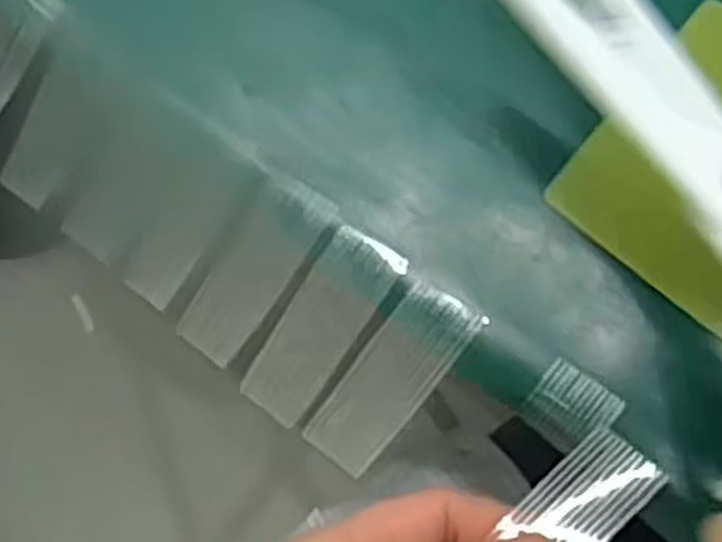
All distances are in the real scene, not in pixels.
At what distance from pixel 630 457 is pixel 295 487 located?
767 mm

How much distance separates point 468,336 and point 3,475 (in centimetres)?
92.9

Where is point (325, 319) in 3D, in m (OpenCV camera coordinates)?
(-0.009, 0.013, 0.246)

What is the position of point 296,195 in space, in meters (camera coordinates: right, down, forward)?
(-0.017, -0.020, 0.244)

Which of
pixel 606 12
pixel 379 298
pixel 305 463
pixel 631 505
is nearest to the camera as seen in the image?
pixel 606 12

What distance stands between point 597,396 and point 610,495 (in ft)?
0.079

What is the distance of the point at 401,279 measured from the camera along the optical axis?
0.239m

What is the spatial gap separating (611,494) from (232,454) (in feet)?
2.601

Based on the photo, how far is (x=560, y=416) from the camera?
22.8cm

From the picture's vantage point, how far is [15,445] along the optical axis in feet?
3.382

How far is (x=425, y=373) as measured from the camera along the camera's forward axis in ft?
0.781

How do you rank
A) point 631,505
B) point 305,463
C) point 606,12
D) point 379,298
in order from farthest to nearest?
1. point 305,463
2. point 379,298
3. point 631,505
4. point 606,12

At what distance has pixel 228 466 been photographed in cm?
97.6

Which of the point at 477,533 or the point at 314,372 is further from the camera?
the point at 314,372

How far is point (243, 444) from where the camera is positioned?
96.9 centimetres

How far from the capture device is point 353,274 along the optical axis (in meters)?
0.243

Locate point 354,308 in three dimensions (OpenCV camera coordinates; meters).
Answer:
(-0.002, 0.010, 0.243)

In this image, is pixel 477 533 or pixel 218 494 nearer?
pixel 477 533

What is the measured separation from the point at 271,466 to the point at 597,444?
77.1 cm

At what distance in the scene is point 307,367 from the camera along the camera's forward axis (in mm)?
247

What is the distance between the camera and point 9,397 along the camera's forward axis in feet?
3.355
